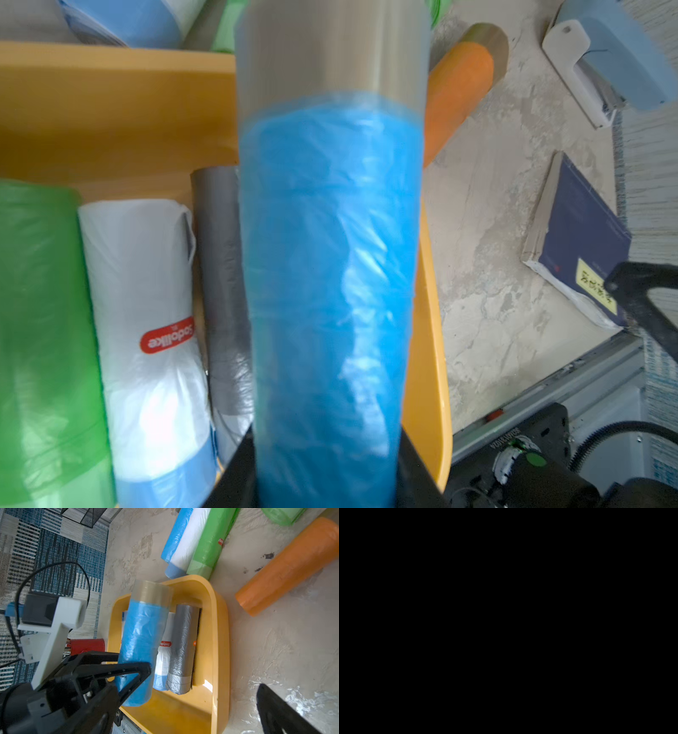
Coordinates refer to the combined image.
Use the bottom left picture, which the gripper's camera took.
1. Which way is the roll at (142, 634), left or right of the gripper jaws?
left
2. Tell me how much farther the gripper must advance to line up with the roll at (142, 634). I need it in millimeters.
88 mm
